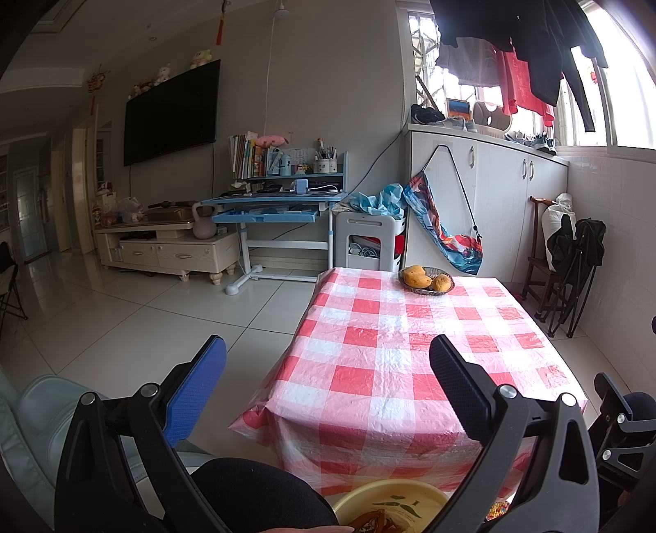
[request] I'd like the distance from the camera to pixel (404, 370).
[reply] 13.5 in.
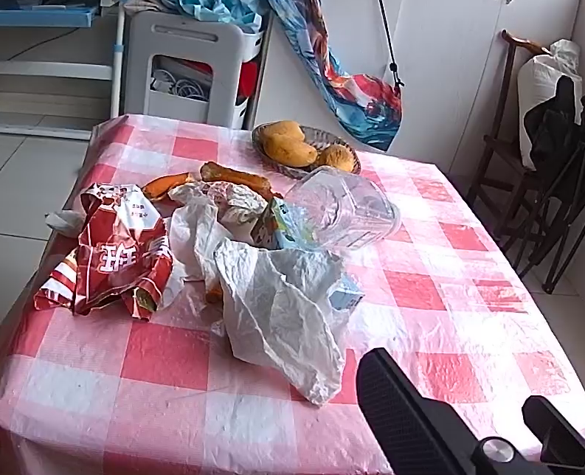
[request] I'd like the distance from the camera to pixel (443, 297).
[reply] 17.3 in.
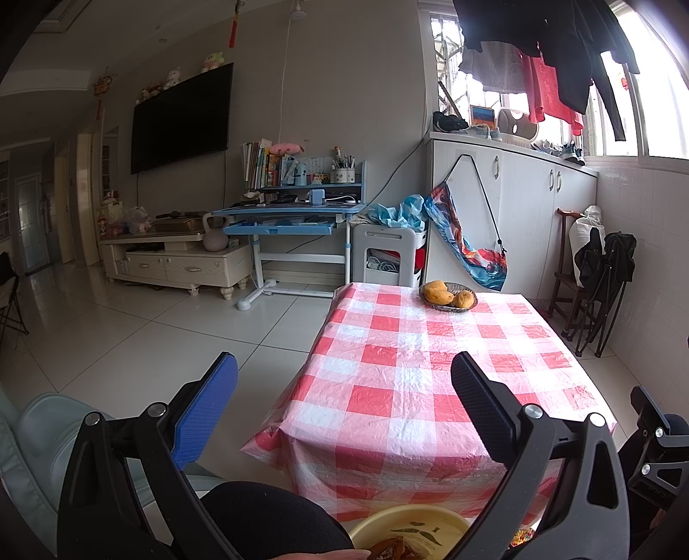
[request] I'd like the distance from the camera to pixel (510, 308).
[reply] 22.2 in.
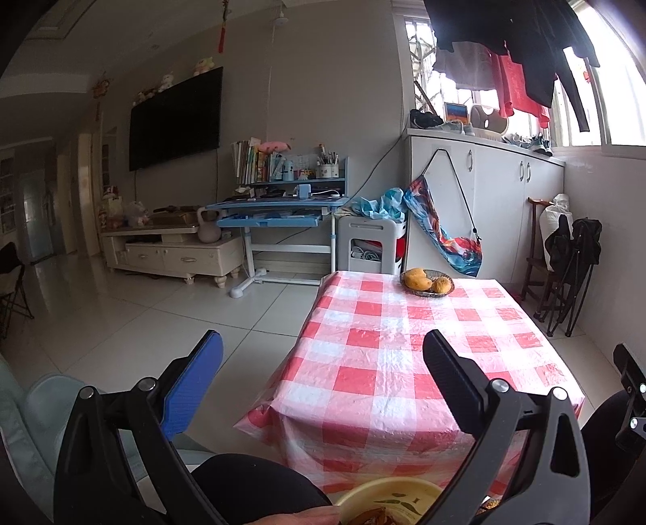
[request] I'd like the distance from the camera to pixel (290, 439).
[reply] 10.9 in.
